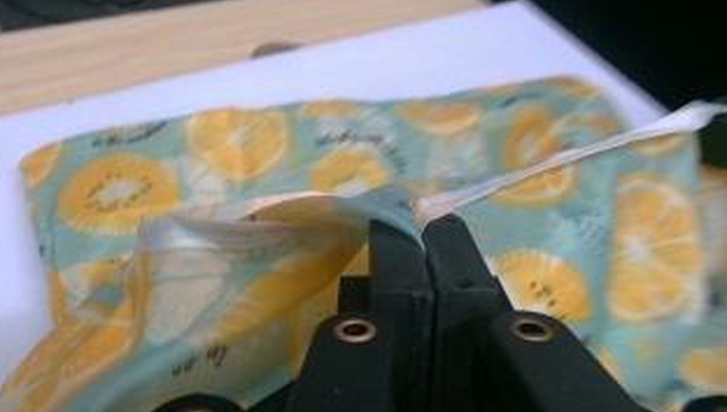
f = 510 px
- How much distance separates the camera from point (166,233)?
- I'd estimate 5.8 in.
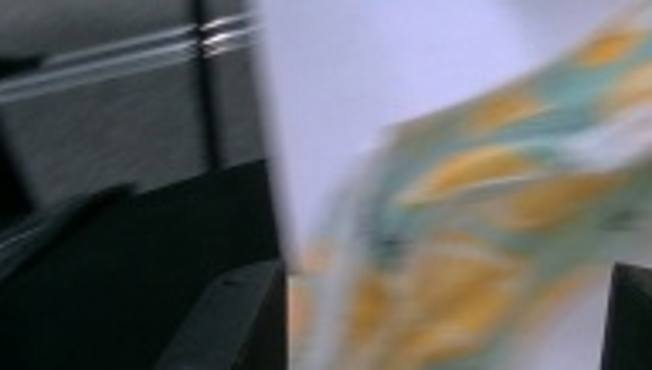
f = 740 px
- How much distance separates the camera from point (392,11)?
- I'd estimate 9.1 in.
